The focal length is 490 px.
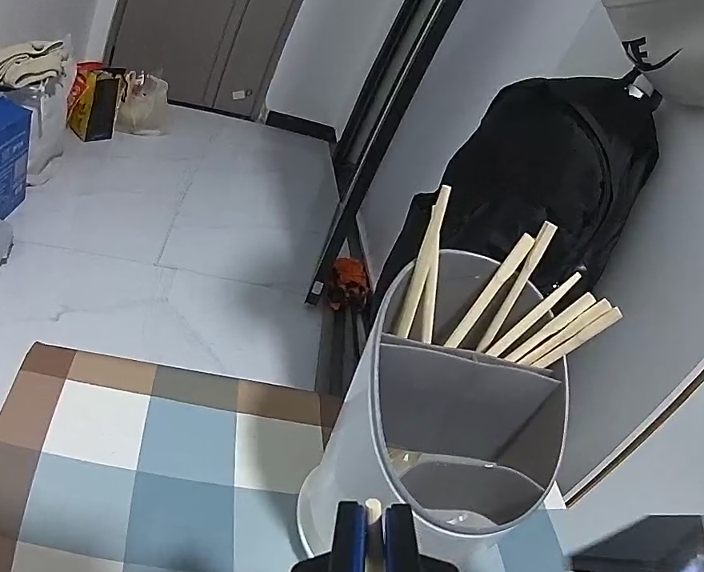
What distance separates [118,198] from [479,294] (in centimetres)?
133.9

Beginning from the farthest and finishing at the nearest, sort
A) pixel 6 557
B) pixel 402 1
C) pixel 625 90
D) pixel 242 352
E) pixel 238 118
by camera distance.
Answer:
pixel 238 118 → pixel 402 1 → pixel 242 352 → pixel 625 90 → pixel 6 557

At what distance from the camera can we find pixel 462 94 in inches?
42.24

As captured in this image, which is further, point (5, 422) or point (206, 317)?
point (206, 317)

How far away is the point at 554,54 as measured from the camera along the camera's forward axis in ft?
2.471

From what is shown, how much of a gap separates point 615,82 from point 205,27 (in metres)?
2.094

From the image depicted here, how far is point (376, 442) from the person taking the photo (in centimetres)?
19.2

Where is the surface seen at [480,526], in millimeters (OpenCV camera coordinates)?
(58, 106, 197)

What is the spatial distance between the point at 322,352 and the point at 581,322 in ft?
2.879

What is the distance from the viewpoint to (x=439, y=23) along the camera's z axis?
2.749ft

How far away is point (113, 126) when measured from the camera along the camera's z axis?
1.636 m

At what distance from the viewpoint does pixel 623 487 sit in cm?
48.9

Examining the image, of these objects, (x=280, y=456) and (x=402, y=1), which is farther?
(x=402, y=1)

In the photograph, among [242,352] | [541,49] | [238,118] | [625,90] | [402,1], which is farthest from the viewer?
[238,118]

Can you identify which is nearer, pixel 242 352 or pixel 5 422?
pixel 5 422

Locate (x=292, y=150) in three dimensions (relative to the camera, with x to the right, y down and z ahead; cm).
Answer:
(-26.4, -61.7, 214.8)

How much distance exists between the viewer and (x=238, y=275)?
1.210m

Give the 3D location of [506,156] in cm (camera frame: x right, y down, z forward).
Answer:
(16.3, -14.7, 50.8)

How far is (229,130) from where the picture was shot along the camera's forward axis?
209.3cm

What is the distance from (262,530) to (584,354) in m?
0.417

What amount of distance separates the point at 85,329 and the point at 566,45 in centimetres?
102.5

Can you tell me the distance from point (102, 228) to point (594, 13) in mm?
1181

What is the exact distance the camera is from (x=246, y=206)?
153.0cm
